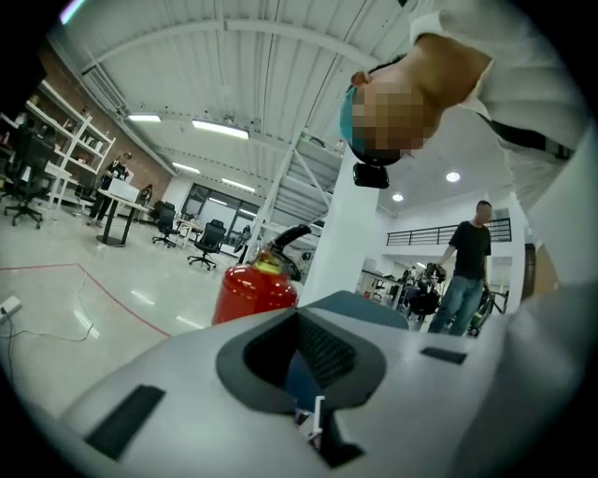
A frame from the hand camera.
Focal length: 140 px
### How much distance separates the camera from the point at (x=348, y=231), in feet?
2.6

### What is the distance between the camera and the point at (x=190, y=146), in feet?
10.2

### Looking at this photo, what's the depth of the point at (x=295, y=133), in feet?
6.9

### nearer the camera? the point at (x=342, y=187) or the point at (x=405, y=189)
point at (x=342, y=187)

